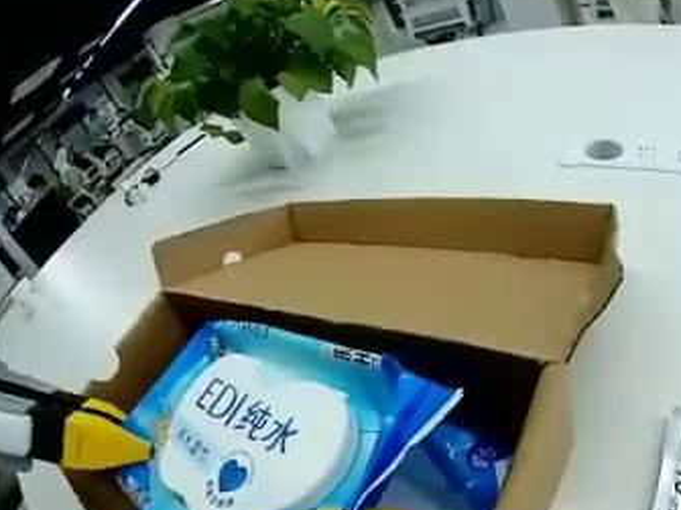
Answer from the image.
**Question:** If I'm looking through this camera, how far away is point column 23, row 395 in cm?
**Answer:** 19

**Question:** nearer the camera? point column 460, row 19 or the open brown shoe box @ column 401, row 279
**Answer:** open brown shoe box @ column 401, row 279

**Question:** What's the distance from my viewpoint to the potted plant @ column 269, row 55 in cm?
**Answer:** 54

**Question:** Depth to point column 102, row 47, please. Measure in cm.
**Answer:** 518

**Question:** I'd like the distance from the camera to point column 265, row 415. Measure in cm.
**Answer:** 16

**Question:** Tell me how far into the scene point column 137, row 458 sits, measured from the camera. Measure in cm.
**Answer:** 18

